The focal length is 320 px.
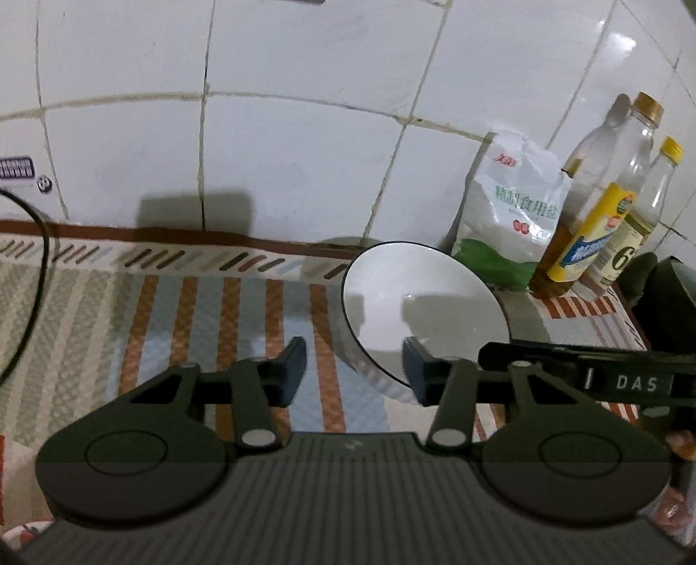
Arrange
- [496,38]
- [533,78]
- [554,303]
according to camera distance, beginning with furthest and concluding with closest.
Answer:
[554,303] > [533,78] > [496,38]

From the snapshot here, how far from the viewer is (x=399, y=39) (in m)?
0.18

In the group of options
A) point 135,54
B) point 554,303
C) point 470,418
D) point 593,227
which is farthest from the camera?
point 554,303

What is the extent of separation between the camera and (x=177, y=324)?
204 millimetres

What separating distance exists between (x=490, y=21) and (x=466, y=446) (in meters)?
0.26

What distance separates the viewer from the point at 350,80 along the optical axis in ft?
0.65

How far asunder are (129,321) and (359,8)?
0.27 meters

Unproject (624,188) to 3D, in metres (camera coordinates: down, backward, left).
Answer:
(-0.080, -0.233, -0.277)

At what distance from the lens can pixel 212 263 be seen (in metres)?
0.25

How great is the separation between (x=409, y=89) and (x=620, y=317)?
0.44 m

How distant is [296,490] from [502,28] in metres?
0.28

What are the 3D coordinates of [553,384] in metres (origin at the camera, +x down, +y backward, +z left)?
(0.034, -0.076, -0.058)

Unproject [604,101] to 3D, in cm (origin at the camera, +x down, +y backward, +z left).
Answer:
(-16.7, -21.7, -25.6)

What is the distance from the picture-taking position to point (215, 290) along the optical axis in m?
0.23

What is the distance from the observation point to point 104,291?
0.20 meters

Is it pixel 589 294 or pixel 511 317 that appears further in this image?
pixel 589 294

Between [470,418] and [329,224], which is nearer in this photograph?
[470,418]

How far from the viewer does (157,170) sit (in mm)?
219

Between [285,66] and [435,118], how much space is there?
0.12 m

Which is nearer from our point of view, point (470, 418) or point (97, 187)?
point (470, 418)

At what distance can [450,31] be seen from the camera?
175 millimetres

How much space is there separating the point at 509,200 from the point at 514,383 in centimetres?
23.7

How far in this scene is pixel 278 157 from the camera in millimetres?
236
